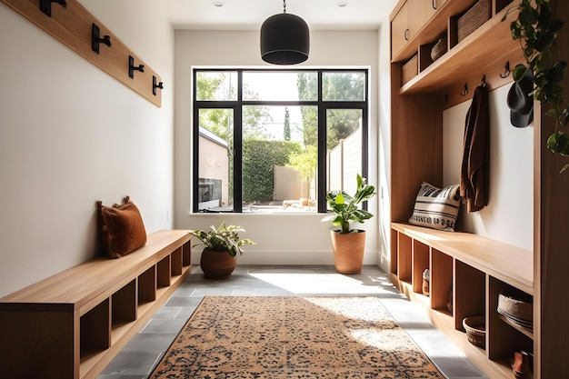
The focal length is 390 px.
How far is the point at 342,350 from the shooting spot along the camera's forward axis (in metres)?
2.36

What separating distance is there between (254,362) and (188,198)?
2959 mm

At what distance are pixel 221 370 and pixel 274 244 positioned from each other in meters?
2.79

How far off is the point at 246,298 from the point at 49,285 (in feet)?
5.63

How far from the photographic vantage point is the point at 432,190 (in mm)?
3637

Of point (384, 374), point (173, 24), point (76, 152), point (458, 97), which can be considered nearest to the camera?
point (384, 374)

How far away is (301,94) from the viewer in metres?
5.00

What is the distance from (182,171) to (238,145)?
2.51 feet

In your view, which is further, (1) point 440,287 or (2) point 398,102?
(2) point 398,102

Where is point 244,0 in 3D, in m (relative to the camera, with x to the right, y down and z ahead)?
(-0.42, -1.95, 4.05)

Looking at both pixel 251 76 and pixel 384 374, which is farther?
pixel 251 76

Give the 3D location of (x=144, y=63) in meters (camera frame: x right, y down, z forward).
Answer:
(-1.36, -1.22, 3.80)

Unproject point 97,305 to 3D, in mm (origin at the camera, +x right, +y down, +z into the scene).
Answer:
(-1045, 651, 2195)

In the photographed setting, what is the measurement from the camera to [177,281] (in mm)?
3777

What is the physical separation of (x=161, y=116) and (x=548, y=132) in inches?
145

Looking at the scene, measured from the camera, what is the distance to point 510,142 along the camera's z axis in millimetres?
2635

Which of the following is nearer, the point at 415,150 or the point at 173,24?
the point at 415,150

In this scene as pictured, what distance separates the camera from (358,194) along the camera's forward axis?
437cm

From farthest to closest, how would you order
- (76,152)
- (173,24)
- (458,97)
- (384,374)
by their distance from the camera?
(173,24)
(458,97)
(76,152)
(384,374)

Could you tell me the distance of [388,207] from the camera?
4.24m

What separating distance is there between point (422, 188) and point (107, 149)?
280cm

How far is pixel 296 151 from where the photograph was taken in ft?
16.5

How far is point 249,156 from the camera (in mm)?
5004
